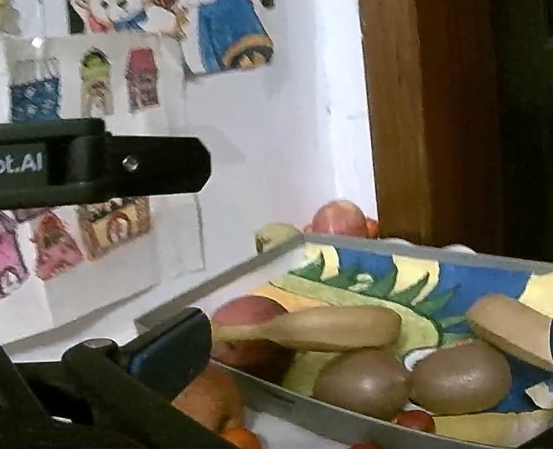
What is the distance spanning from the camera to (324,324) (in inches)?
12.70

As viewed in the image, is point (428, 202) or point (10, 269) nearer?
point (10, 269)

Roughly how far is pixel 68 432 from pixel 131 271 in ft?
1.550

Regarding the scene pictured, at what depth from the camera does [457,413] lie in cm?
30.3

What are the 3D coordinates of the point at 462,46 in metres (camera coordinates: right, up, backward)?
(0.237, 0.232, -0.626)

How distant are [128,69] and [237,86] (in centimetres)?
14.1

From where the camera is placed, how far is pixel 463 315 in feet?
1.468

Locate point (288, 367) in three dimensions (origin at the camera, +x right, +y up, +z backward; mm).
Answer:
(6, -107, -383)

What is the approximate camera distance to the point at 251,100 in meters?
0.601

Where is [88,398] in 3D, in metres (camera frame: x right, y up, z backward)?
(-0.032, -0.028, -0.079)

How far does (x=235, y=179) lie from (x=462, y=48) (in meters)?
0.336

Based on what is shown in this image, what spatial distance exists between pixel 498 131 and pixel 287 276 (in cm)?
39.1

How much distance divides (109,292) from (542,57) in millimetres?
635

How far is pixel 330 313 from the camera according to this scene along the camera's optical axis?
1.072 feet

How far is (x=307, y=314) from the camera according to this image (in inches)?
12.81

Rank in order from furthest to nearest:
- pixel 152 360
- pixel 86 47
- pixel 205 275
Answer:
pixel 205 275 > pixel 86 47 > pixel 152 360

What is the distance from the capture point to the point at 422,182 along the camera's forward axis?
0.613 metres

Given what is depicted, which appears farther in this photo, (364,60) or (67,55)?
(364,60)

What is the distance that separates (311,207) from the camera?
69.0 cm

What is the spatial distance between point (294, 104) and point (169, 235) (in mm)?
230

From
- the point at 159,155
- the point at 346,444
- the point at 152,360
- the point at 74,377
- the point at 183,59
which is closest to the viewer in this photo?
the point at 74,377

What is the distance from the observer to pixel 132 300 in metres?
0.532

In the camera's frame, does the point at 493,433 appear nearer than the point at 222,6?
Yes
